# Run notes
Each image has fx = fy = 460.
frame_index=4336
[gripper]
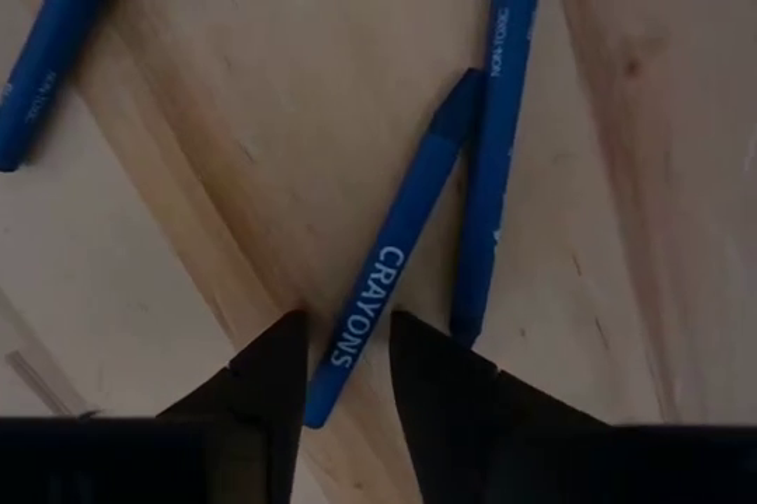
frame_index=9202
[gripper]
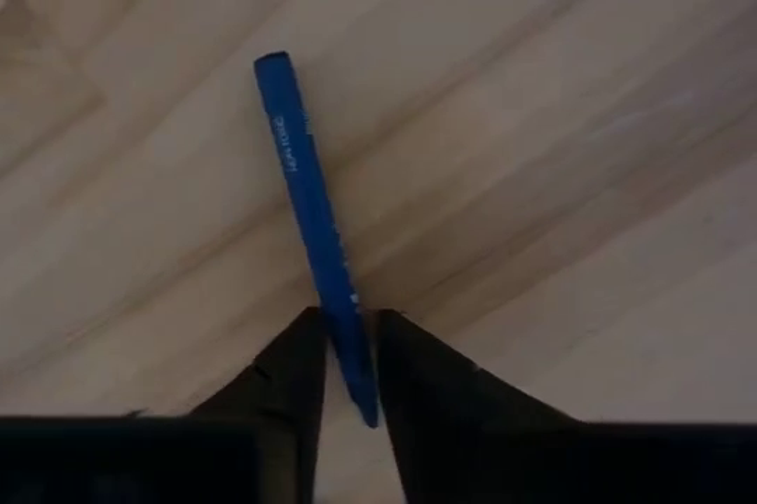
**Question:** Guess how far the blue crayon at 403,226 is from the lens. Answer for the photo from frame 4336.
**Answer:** 0.094 m

